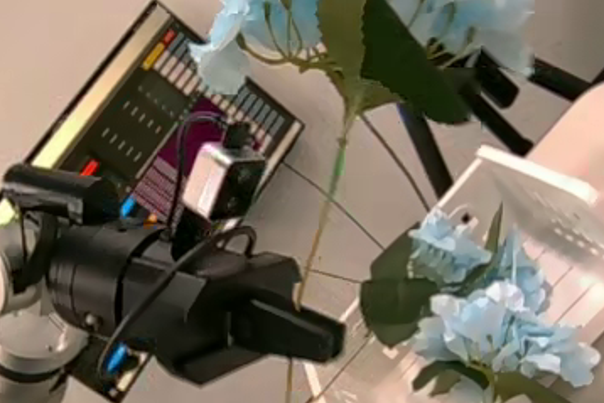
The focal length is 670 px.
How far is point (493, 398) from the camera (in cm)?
65.4
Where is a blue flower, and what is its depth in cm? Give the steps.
Location: (441, 252)
Endpoints: (418, 228), (466, 276)
Size in the image = √((466 - 418)² + (276 - 228)²) = 68 px
Real size ≈ 7.6 cm
Distance = focal length × real size / size in the image = 670 × 7.6 / 68 = 74.9 cm
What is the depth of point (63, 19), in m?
2.189
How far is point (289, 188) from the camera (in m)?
2.373
